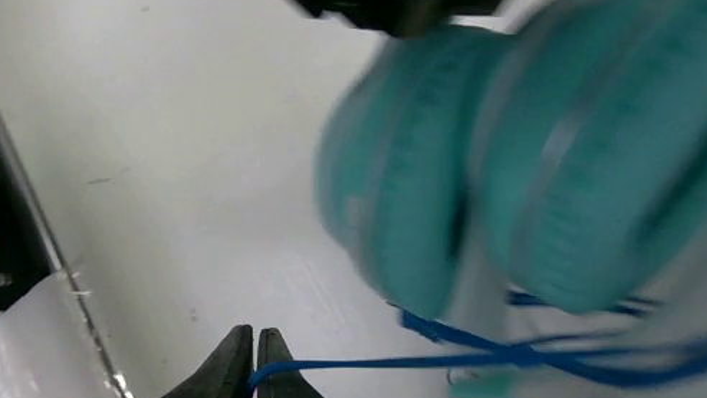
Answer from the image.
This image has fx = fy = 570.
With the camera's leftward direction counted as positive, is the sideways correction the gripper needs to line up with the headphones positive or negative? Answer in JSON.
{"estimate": "negative"}
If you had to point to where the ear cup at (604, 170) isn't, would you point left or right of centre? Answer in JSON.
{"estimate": "left"}
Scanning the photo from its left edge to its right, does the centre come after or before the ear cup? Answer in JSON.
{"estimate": "before"}
